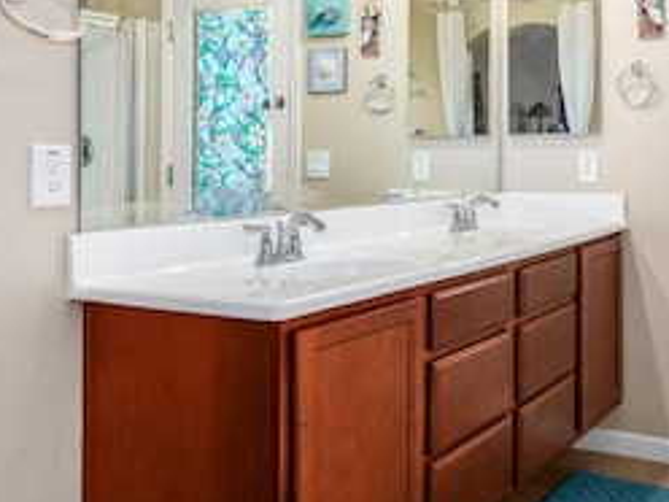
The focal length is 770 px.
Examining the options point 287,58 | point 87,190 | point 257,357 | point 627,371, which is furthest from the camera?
point 627,371

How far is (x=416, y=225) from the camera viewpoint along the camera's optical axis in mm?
2771

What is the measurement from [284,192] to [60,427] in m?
0.79

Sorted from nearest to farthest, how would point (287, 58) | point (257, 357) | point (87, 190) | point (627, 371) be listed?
point (257, 357), point (87, 190), point (287, 58), point (627, 371)

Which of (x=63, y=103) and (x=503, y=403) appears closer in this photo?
(x=63, y=103)

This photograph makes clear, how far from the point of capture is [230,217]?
2130 mm

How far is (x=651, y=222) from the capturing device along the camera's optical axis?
108 inches

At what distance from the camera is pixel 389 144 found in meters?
2.70

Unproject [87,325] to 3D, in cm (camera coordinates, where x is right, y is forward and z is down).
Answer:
(-48, 186, 14)

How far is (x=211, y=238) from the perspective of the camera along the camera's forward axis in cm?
206

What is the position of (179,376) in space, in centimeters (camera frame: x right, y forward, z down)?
(-28, 170, 23)

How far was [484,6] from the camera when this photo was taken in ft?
9.73

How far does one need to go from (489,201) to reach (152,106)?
1.43 metres

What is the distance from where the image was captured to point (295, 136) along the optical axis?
2.32 meters

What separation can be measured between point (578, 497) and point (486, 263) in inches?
43.3

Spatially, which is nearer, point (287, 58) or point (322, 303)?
point (322, 303)

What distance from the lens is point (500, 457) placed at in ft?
7.13

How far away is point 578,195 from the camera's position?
2890 millimetres

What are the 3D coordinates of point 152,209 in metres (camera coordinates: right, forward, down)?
(-0.40, 1.98, -0.11)

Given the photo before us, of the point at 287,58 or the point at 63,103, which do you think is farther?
the point at 287,58

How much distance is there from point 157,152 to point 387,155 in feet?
3.00

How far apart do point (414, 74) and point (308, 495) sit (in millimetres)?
1645

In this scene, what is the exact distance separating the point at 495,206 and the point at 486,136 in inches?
11.3
